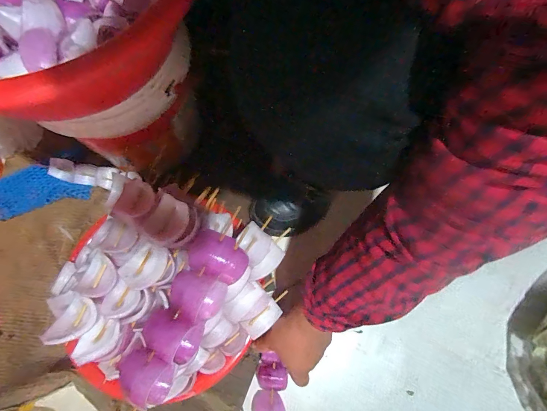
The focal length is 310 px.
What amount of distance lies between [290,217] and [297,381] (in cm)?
25.4

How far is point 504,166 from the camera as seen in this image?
169 mm

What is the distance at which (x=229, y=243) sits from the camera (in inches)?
12.92

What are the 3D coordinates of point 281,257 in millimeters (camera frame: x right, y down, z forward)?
(9, 66, 389)

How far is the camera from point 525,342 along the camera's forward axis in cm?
49.2

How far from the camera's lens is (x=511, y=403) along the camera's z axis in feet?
1.593

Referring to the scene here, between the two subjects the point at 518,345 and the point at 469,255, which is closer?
the point at 469,255

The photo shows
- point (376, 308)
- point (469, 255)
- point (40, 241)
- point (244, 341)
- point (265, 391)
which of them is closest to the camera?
point (469, 255)

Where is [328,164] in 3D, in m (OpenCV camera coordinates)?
(0.093, -0.069, 0.529)

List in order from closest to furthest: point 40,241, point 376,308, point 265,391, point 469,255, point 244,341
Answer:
point 469,255, point 376,308, point 244,341, point 265,391, point 40,241

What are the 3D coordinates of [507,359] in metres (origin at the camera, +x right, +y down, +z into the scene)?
(0.375, 0.246, 0.505)

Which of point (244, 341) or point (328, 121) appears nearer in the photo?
point (244, 341)

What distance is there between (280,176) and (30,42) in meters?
0.364

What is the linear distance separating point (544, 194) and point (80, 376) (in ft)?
1.781

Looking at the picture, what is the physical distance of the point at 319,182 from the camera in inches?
20.98

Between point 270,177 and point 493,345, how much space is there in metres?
0.458

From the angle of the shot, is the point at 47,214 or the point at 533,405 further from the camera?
the point at 47,214

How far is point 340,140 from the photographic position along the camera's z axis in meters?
0.520

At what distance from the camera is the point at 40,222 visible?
1.802 feet

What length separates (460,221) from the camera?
0.212 metres

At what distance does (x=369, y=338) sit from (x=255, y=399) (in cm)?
20.9

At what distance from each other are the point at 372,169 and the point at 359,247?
0.261 metres

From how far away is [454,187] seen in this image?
0.196 meters
